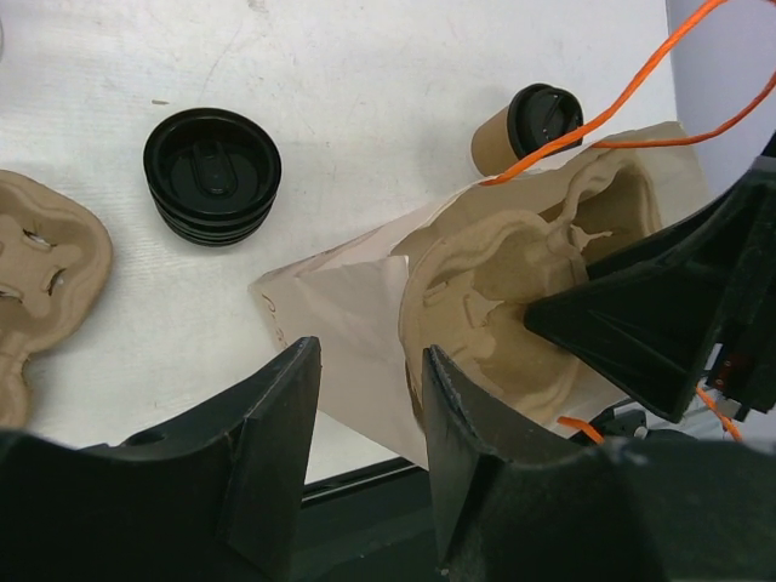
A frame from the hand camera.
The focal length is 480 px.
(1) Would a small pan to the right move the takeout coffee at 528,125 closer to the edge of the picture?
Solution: no
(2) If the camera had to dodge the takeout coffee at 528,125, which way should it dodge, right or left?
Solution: left
